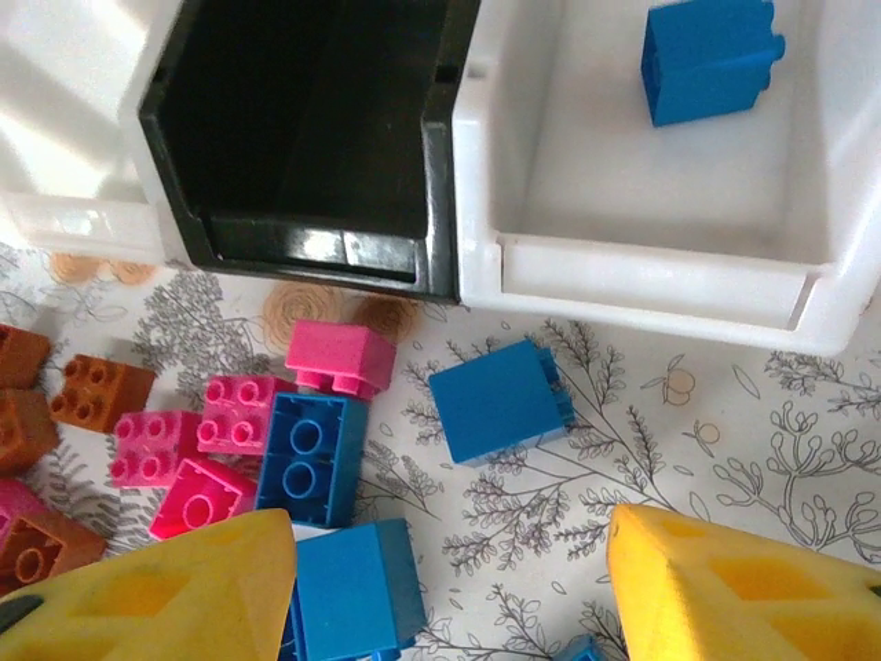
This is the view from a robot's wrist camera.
<question>Someone named the side of the blue lego at column 500, row 400 that the pink brick at column 340, row 358 is on and got it right. Which side did they name, right or left? Format: JSON</question>
<answer>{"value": "left"}</answer>
<question>Which object has less sideways clearance from the picture's right border, the orange brick at column 102, row 391 or the pink brick at column 340, row 358? Format: JSON</question>
<answer>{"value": "the pink brick"}</answer>
<question>Which way in the image would the orange brick at column 102, row 391 need to slide to cover the blue lego at column 500, row 400, left or right? Format: JSON</question>
<answer>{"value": "right"}</answer>
<question>If the photo is trimmed a little at a time from the bottom, which of the blue brick at column 310, row 471 or the pink brick at column 340, row 358 gets cut off first? Format: JSON</question>
<answer>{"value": "the blue brick"}</answer>
